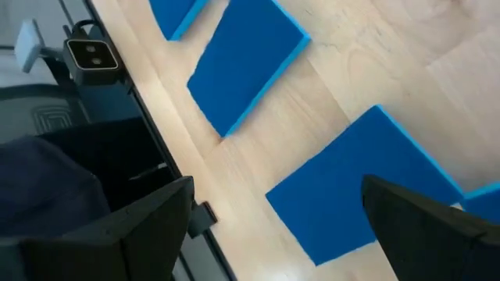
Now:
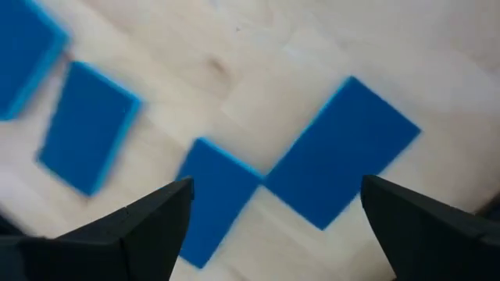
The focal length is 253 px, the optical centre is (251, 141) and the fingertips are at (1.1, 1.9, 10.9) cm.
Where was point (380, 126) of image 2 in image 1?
out of view
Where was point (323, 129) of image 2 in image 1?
out of view
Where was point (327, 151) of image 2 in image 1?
out of view
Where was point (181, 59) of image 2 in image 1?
out of view
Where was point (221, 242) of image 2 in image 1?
[343, 255]
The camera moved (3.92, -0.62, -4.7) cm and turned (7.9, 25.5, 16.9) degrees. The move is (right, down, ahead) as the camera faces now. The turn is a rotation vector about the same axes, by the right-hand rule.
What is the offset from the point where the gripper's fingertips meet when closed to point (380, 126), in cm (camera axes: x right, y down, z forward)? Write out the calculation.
Match in image 1: out of view, so can't triangulate
Estimated depth ≈ 18.0 cm
Right of the camera = (x - centre x) × depth / focal length = (380 - 251) × 18.0 / 253 = 9.2 cm
Down from the camera = (y - centre y) × depth / focal length = (126 - 141) × 18.0 / 253 = -1.1 cm
From the fingertips = (right, down, depth) - fingertips = (9.2, -1.1, 18.0) - (1.1, 1.9, 10.9) = (8.1, -3.0, 7.1) cm
Between the fingers? no
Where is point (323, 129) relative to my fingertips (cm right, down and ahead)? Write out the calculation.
Match in image 1: out of view, so can't triangulate
Estimated depth ≈ 18.5 cm
Right of the camera = (x - centre x) × depth / focal length = (323 - 251) × 18.5 / 253 = 5.3 cm
Down from the camera = (y - centre y) × depth / focal length = (129 - 141) × 18.5 / 253 = -0.9 cm
From the fingertips = (right, down, depth) - fingertips = (5.3, -0.9, 18.5) - (1.1, 1.9, 10.9) = (4.2, -2.8, 7.6) cm
Between the fingers? no
